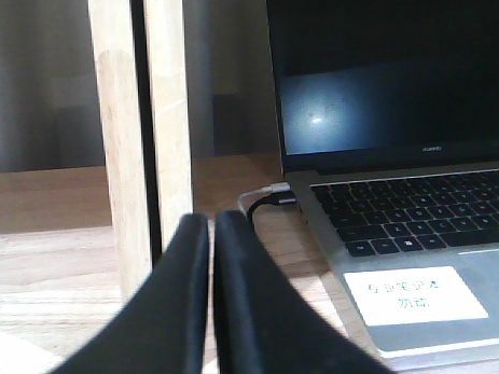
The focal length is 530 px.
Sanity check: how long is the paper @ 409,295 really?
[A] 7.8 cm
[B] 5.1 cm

A

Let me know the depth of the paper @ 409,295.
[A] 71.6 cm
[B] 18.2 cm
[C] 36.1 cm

C

